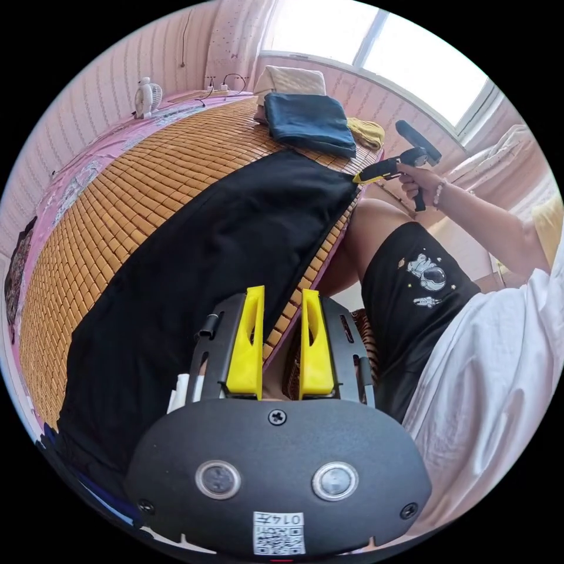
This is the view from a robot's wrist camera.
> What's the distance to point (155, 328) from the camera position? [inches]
8.3in
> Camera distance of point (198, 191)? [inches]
11.9in
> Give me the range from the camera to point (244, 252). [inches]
10.5in
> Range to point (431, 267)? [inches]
8.5in
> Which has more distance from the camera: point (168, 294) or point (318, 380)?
point (168, 294)
